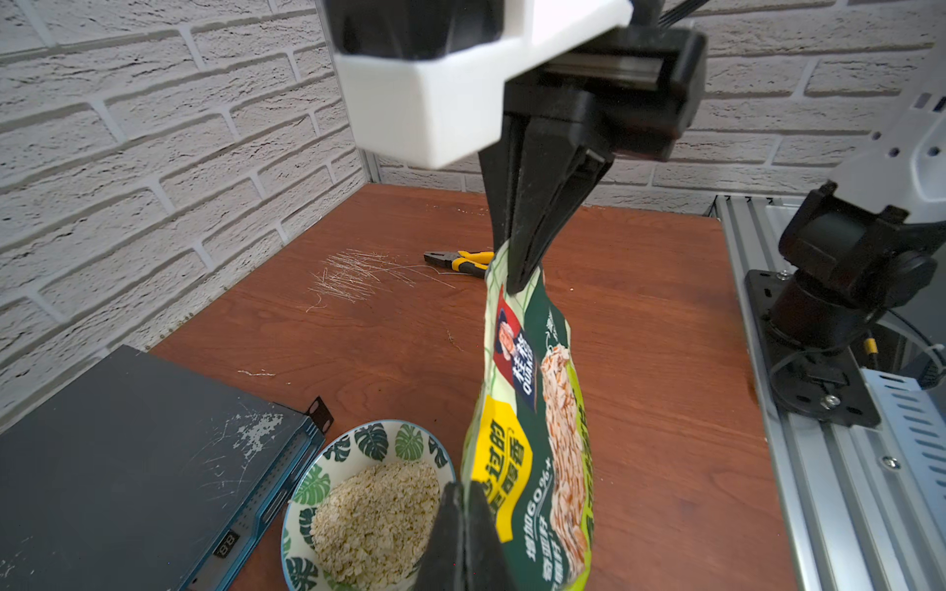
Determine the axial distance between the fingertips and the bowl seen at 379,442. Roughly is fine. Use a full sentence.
For the fingertips to be even with the bowl seen at 379,442, the arm must advance 6 in.

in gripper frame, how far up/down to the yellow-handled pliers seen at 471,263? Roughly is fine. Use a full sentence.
For the arm to point straight at the yellow-handled pliers seen at 471,263, its up/down shift in the gripper's own frame is 3 in down.

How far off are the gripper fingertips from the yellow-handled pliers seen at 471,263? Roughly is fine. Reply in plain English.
Distance from the fingertips to the yellow-handled pliers seen at 471,263: 16 in.

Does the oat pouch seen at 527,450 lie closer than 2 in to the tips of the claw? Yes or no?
Yes

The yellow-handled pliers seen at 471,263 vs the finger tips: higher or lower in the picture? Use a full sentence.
The yellow-handled pliers seen at 471,263 is higher in the picture.

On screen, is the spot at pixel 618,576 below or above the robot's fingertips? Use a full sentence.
In the image, the spot at pixel 618,576 is below the robot's fingertips.

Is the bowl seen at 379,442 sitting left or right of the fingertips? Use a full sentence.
Relative to the gripper, the bowl seen at 379,442 is on the left.

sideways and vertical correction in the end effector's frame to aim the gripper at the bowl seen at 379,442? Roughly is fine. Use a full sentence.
In the gripper's frame, pointing the fingers straight at the bowl seen at 379,442 calls for a shift of 3 in left and 5 in down.

